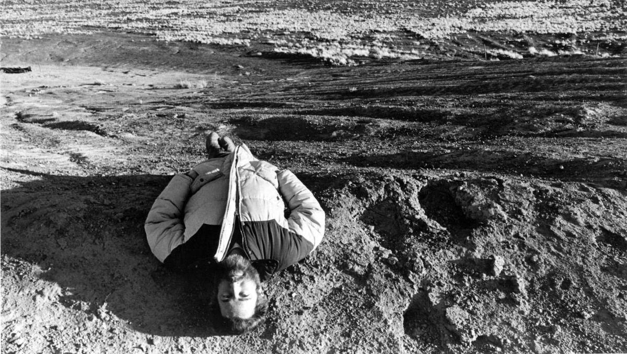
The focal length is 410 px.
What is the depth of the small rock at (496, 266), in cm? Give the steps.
Opposite edges: (497, 255), (497, 276)
Physical size ≈ 19.1 cm
Apparent size = 276 - 255 = 21 px
Distance from the camera = focal length × physical size / apparent size = 410 × 19.1 / 21 = 372.9 cm
